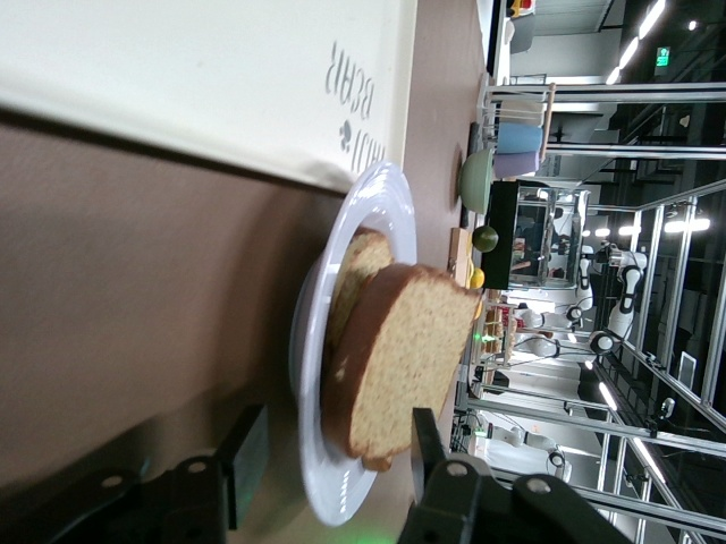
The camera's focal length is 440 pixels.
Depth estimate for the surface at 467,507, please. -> 102 millimeters
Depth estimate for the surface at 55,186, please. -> 106 millimeters
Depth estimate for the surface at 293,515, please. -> 264 millimeters
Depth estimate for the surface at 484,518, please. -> 105 millimeters
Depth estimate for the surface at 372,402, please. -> 216 millimeters
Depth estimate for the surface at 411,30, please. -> 362 millimeters
